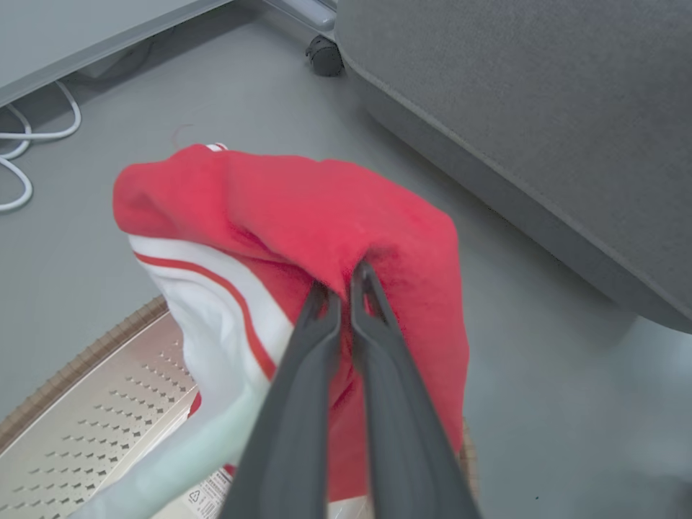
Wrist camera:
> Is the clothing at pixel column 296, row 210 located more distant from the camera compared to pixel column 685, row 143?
no
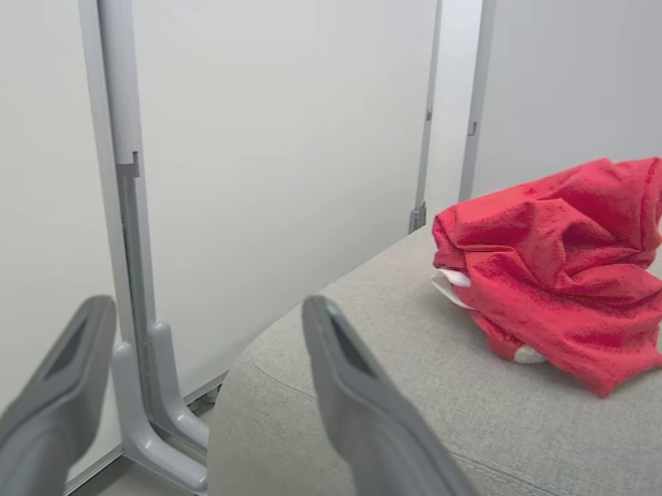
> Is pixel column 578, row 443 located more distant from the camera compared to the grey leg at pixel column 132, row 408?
no
